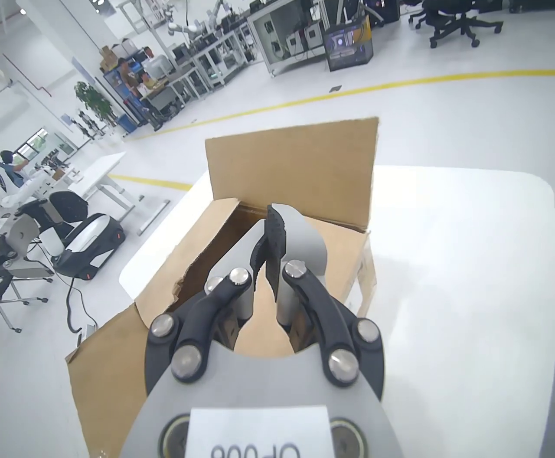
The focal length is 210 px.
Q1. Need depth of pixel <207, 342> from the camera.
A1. Approximately 65 millimetres.

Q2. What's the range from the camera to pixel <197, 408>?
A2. About 49 millimetres from the camera.

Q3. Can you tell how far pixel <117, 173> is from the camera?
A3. About 3685 millimetres.

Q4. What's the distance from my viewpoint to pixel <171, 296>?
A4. I'd say 309 millimetres.

